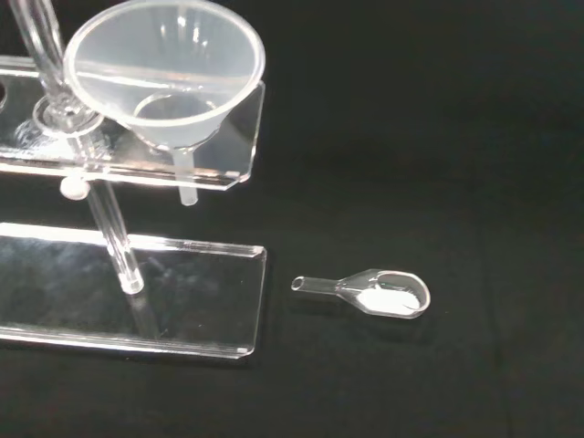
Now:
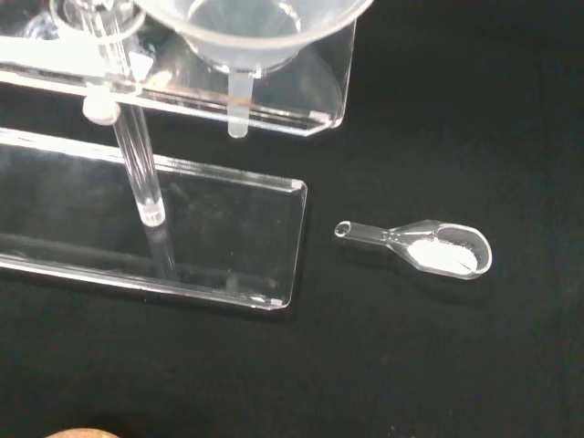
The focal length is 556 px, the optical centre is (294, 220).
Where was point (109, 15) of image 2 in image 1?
[76, 118]
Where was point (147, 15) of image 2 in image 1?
[104, 116]
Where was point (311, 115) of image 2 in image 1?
[227, 174]
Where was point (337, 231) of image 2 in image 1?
[293, 285]
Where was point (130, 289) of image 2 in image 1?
[114, 350]
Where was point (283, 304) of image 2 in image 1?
[248, 351]
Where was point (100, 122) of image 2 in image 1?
[74, 198]
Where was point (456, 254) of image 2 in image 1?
[400, 297]
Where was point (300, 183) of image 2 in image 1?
[261, 249]
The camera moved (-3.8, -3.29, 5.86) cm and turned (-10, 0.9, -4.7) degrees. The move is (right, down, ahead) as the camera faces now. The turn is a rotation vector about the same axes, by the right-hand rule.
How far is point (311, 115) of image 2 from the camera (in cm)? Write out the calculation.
Match in image 1: (227, 174)
Lens distortion: small
Without the rotation = (227, 174) rotated by (10, -0.9, 4.7) degrees = (224, 68)
Shift in x = 224 - 311 = -87 px
Pixels from centre = 224 - 294 = -70 px
Depth = (focal length * move right - pixels from centre * move ahead) / shift = (556 * (-3.8) - (-70) * 5.86) / (-87) = (-2112.8 - (-410.2)) / (-87) = -1702.6 / (-87) = 19.6 cm
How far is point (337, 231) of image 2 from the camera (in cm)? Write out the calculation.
Match in image 1: (293, 285)
Lens distortion: small
Without the rotation = (293, 285) rotated by (10, -0.9, 4.7) degrees = (283, 187)
Shift in x = 283 - 337 = -54 px
Pixels from centre = 283 - 294 = -11 px
Depth = (focal length * move right - pixels from centre * move ahead) / shift = (556 * (-3.8) - (-11) * 5.86) / (-54) = (-2112.8 - (-64.46)) / (-54) = -2048.34 / (-54) = 37.9 cm
